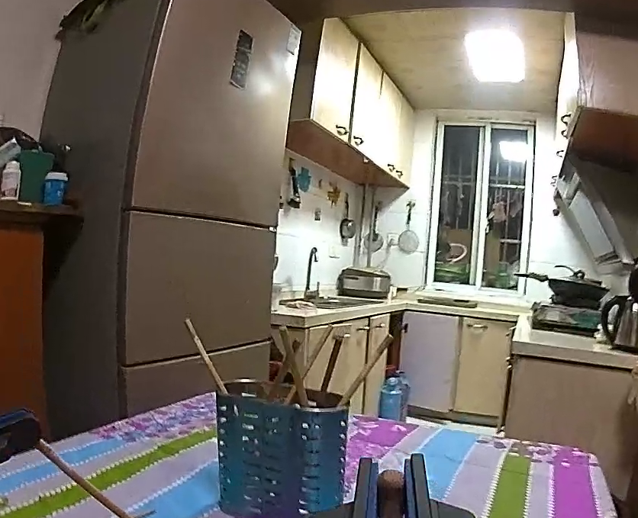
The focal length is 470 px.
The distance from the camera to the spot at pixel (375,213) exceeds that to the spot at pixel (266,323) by 2.26 m.
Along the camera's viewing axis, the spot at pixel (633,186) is 1.87 m out.
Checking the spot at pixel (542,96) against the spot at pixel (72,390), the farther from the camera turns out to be the spot at pixel (542,96).
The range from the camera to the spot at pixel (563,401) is 1.40 m.
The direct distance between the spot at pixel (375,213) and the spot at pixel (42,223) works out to 2.90 m.
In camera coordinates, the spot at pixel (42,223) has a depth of 1.03 m.
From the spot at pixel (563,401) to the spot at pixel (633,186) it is 1.19 m.
